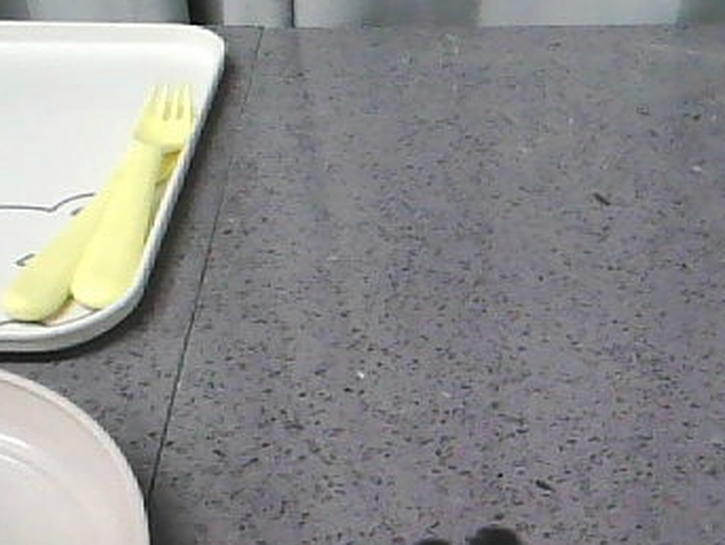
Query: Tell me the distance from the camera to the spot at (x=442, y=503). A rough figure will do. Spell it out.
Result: Thirteen inches.
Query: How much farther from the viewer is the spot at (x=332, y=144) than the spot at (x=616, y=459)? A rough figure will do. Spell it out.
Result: Seven inches.
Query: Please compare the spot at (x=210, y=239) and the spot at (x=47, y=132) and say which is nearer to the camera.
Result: The spot at (x=210, y=239).
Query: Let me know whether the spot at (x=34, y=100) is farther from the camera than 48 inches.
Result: No.
